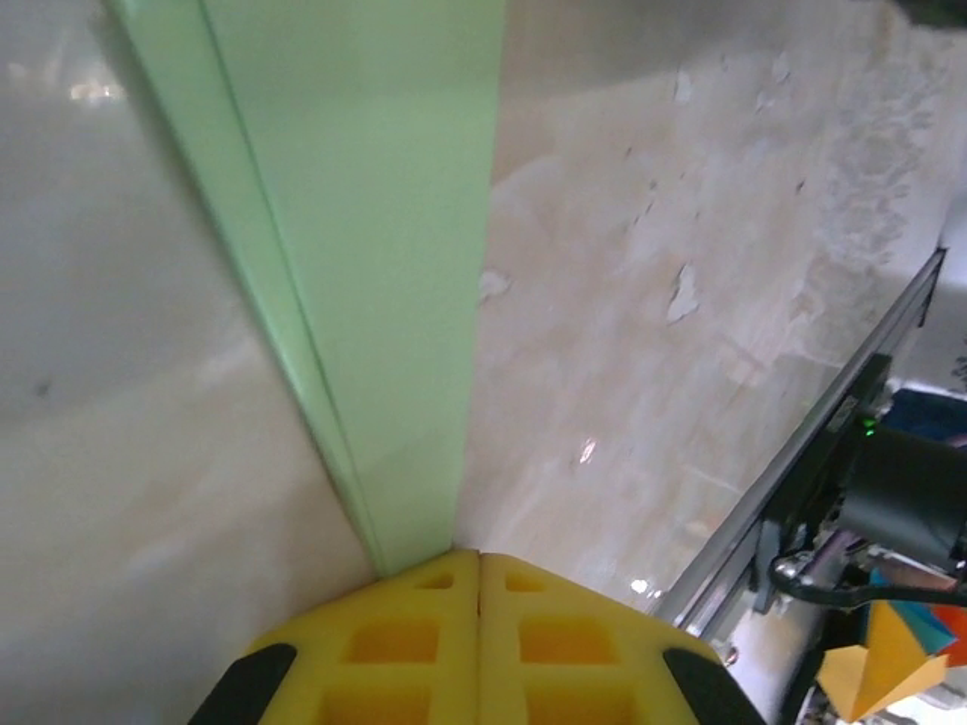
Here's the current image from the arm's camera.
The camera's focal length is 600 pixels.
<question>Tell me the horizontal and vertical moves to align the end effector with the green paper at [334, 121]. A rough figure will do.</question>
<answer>14 mm left, 68 mm up</answer>
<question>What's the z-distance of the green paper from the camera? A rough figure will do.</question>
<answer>56 mm</answer>
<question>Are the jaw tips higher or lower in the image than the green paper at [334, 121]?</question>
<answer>lower</answer>
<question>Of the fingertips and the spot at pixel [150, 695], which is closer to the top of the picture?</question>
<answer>the fingertips</answer>
